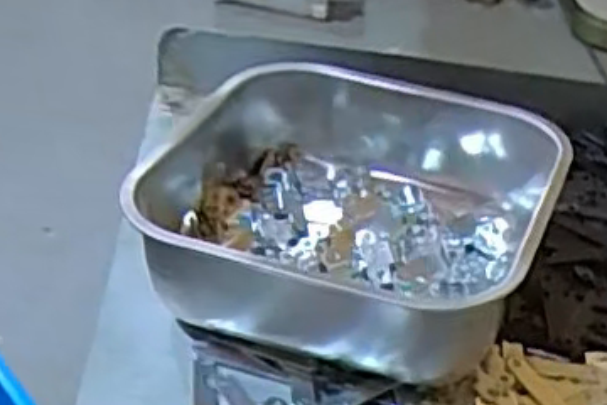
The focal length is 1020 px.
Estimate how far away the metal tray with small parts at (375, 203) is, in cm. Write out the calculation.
Edge pixels: (135, 166), (531, 268)
Actual span ≈ 19.7 cm
Span in the image = √((531 − 135)² + (268 − 166)²) = 409 px
Distance = focal length × actual span / span in the image = 1020 × 19.7 / 409 = 49.1 cm
